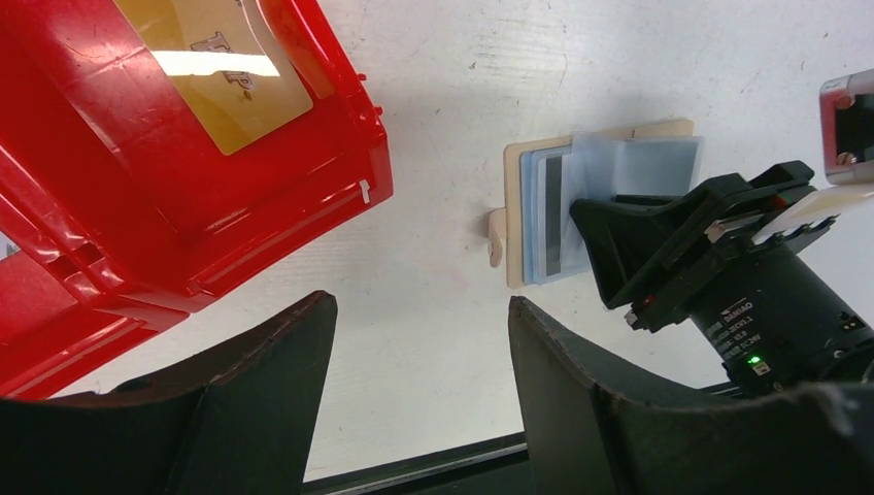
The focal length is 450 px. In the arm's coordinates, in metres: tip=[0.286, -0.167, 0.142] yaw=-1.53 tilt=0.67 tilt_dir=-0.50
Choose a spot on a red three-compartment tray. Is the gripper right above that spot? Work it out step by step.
Red three-compartment tray: pixel (146, 219)
Spot straight below the gripper: (344, 214)
Gap right in the image ≈ -0.099 m
Gap up in the image ≈ 0.011 m
Image right, in the arm's axes = (cos(yaw), sin(yaw)) = (cos(-1.53), sin(-1.53)) = (0.041, -0.999)
Image up, in the arm's axes = (-sin(yaw), cos(yaw)) = (0.999, 0.041)
Move = gap right × image right + gap up × image up = -0.099 × (0.041, -0.999) + 0.011 × (0.999, 0.041) = (0.007, 0.099) m
Target = tip + move = (0.286, -0.167) + (0.007, 0.099) = (0.293, -0.068) m
Length of the move = √(0.007² + 0.099²) = 0.099 m
Lined up (within 0.02 m)? 0.099 ≥ 0.02, so no
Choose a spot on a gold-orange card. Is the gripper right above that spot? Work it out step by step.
Gold-orange card: pixel (210, 43)
Spot straight below the gripper: (344, 214)
Gap right in the image ≈ -0.060 m
Gap up in the image ≈ 0.091 m
Image right, in the arm's axes = (cos(yaw), sin(yaw)) = (cos(-1.53), sin(-1.53)) = (0.041, -0.999)
Image up, in the arm's axes = (-sin(yaw), cos(yaw)) = (0.999, 0.041)
Move = gap right × image right + gap up × image up = -0.060 × (0.041, -0.999) + 0.091 × (0.999, 0.041) = (0.088, 0.064) m
Target = tip + move = (0.286, -0.167) + (0.088, 0.064) = (0.374, -0.103) m
Length of the move = √(0.088² + 0.064²) = 0.109 m
Lined up (within 0.02 m)? 0.109 ≥ 0.02, so no
